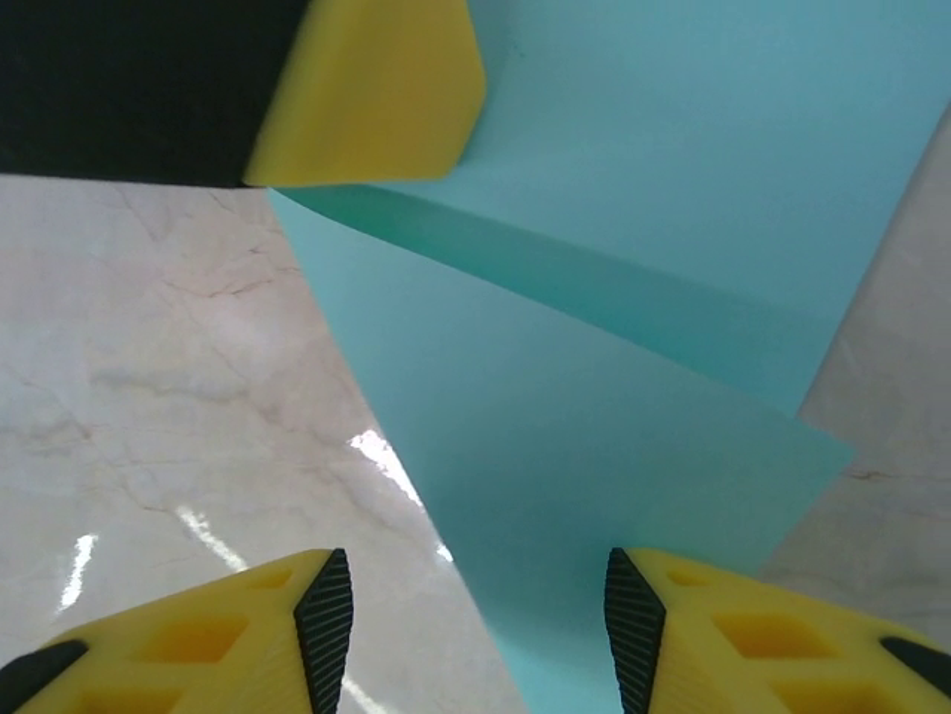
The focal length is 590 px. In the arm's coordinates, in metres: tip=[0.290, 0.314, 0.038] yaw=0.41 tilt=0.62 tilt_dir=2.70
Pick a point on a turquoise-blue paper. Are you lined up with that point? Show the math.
Turquoise-blue paper: pixel (553, 442)
Where the gripper would land, going straight down: (511, 551)
Gap right in the picture ≈ 0.009 m
Gap up in the picture ≈ 0.020 m
Picture right, in the arm's axes = (cos(yaw), sin(yaw)) = (cos(0.41), sin(0.41)) = (0.917, 0.399)
Picture up, in the arm's axes = (-sin(yaw), cos(yaw)) = (-0.399, 0.917)
Move = gap right × picture right + gap up × picture up = 0.009 × (0.917, 0.399) + 0.020 × (-0.399, 0.917) = (0.000, 0.022) m
Target = tip + move = (0.290, 0.314) + (0.000, 0.022) = (0.290, 0.336) m
Length of the move = √(0.000² + 0.022²) = 0.022 m
Lined up (within 0.02 m)? 0.022 ≥ 0.02, so no
